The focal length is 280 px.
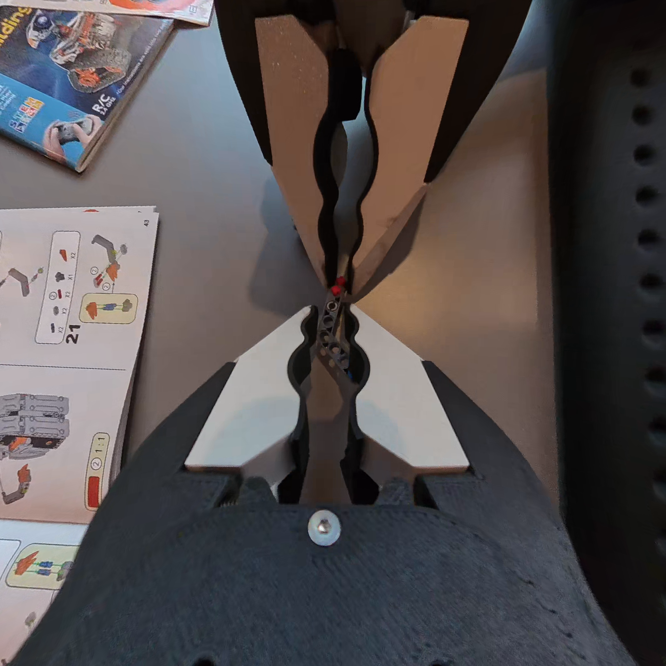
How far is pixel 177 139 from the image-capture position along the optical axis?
180 mm

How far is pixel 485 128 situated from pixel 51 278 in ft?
0.920

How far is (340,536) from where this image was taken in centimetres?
4.9

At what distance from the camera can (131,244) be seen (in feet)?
0.563

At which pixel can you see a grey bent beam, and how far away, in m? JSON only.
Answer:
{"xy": [331, 339], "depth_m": 0.141}

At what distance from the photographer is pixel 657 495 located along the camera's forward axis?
4.67 inches

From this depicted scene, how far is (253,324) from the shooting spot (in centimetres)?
16.2

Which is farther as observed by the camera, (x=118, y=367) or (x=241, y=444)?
(x=118, y=367)

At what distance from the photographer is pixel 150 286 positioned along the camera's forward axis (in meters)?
0.169

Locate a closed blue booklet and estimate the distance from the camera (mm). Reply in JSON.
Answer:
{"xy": [65, 79], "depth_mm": 187}

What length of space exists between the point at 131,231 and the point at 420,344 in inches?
7.36

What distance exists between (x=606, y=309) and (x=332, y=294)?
131 millimetres

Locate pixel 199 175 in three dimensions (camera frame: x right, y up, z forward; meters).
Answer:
(-0.084, 0.100, 0.176)

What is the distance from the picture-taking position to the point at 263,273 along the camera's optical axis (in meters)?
0.166

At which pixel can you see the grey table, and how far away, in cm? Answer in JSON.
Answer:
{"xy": [202, 216], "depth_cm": 17.3}

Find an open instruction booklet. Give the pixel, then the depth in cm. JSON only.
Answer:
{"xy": [72, 324], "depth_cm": 16.7}

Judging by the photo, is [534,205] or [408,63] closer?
[408,63]

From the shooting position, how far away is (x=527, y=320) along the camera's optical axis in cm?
15.3

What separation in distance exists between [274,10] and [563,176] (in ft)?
0.524

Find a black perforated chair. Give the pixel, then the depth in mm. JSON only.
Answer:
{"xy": [612, 324], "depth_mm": 131}

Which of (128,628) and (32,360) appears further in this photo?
(32,360)

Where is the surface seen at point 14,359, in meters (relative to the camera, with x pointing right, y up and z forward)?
(-0.188, -0.016, 0.165)
